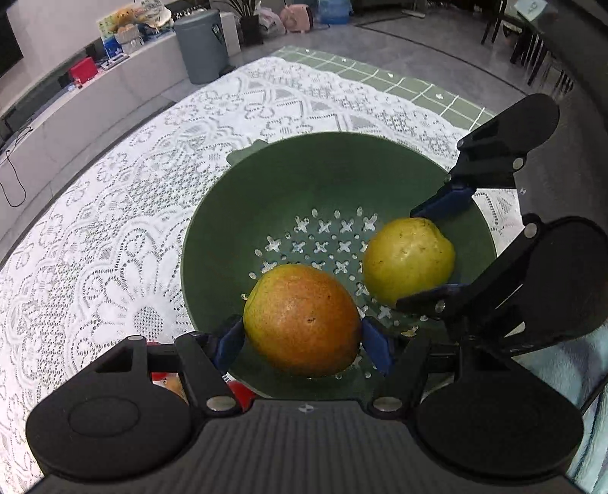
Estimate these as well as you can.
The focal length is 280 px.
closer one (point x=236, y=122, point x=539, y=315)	point x=539, y=315
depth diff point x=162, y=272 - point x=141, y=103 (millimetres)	-987
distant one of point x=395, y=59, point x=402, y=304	point x=395, y=59
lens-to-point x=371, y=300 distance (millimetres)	225
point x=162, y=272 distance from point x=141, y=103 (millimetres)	1527
